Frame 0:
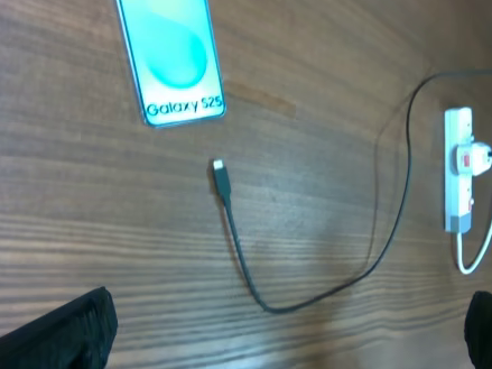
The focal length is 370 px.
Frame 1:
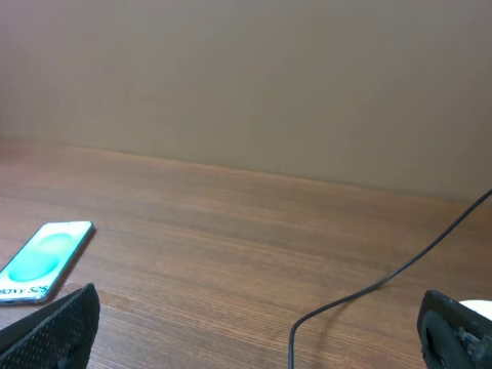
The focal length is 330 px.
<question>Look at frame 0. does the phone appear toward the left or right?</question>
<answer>left</answer>
